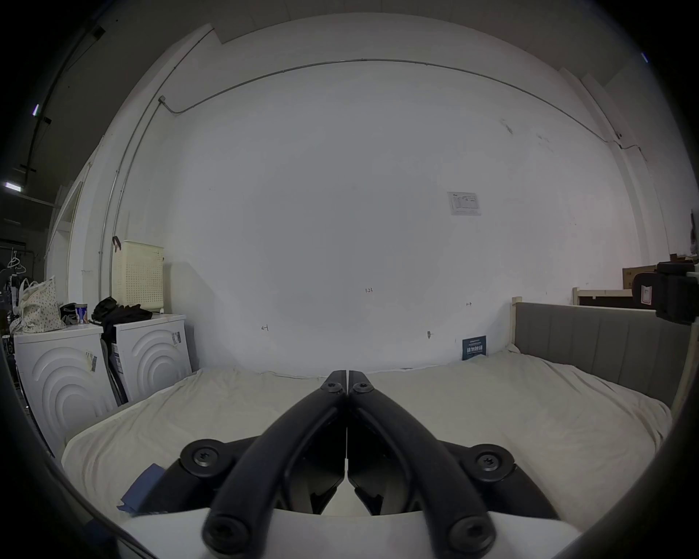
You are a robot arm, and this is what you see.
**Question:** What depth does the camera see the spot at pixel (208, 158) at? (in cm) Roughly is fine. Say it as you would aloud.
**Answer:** one hundred twenty-eight centimetres

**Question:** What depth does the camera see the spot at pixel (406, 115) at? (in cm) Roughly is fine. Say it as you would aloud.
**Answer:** one hundred twenty centimetres

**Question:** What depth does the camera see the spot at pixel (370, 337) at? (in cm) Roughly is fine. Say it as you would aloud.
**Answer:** one hundred fifteen centimetres

